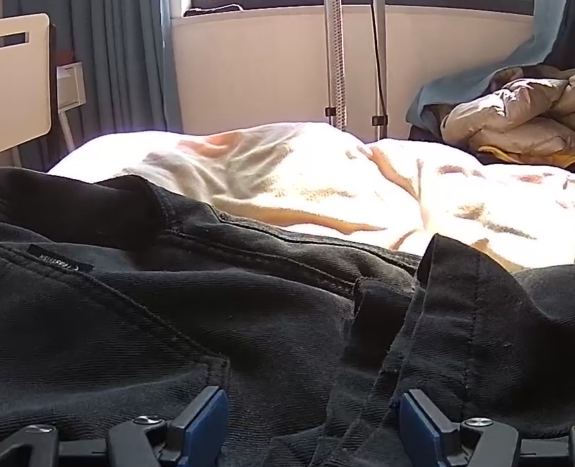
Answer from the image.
- Say the depth of the spot at column 268, row 104. (Unit: inches) No need to be exact. Tell me briefly.
- In camera coordinates, the spot at column 268, row 104 has a depth of 67 inches.
- Say the depth of the spot at column 130, row 214. (Unit: inches) No need to be exact. Tell me briefly.
- In camera coordinates, the spot at column 130, row 214 has a depth of 11 inches.
- Say the depth of the spot at column 56, row 252. (Unit: inches) No need to be exact. Tell me briefly.
- In camera coordinates, the spot at column 56, row 252 has a depth of 8 inches.
- Say the depth of the spot at column 375, row 208. (Unit: inches) No need to be exact. Tell me briefly.
- In camera coordinates, the spot at column 375, row 208 has a depth of 15 inches.
- Say the depth of the spot at column 162, row 0. (Unit: inches) No need to be exact. Tell me briefly.
- In camera coordinates, the spot at column 162, row 0 has a depth of 61 inches.
- Say the depth of the spot at column 271, row 157. (Unit: inches) No need to be exact. Tell me briefly.
- In camera coordinates, the spot at column 271, row 157 has a depth of 18 inches.
- Estimate the camera's range to the spot at column 52, row 75. (Unit: inches) No need to be exact. Tell me briefly.
- The spot at column 52, row 75 is at a depth of 48 inches.
